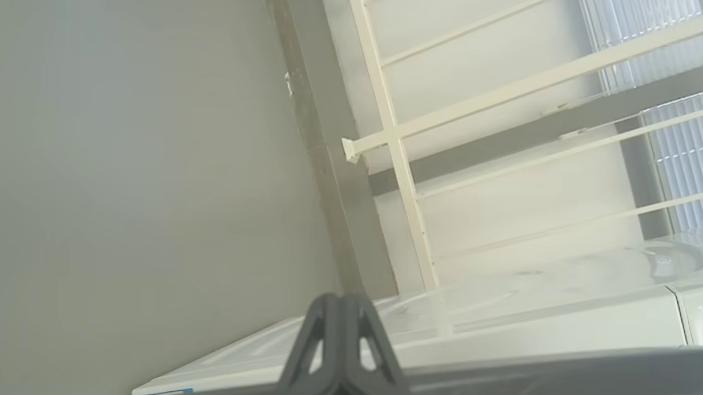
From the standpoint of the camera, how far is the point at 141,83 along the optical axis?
80.1 cm

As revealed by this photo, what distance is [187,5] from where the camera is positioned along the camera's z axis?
3.154ft

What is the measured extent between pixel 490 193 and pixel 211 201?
0.61 metres

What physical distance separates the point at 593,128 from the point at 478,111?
0.24m

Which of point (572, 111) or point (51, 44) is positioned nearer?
point (51, 44)

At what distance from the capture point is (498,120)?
1086 millimetres

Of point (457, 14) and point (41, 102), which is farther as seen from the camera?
point (457, 14)

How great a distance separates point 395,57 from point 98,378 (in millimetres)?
892

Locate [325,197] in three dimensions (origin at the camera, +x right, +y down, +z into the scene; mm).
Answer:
(-62, 1, 1170)

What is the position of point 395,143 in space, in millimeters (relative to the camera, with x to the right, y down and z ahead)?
(103, -126, 1150)

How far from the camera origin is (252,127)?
1.03 m

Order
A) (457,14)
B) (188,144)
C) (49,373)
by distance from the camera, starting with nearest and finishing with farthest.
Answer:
(49,373), (188,144), (457,14)

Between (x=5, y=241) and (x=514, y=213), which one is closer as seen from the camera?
(x=5, y=241)

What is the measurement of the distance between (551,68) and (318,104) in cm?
51.7

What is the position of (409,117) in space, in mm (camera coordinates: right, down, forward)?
(136, -188, 1157)

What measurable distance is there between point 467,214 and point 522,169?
158mm

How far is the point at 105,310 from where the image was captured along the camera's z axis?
2.098ft

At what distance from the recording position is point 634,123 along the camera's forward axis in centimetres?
99.4

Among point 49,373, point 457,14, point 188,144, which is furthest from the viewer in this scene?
point 457,14

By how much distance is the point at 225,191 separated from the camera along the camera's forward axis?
0.90 metres

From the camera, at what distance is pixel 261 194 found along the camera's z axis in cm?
99.0

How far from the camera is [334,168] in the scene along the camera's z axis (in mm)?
1149

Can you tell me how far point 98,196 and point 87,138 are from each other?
0.08 metres
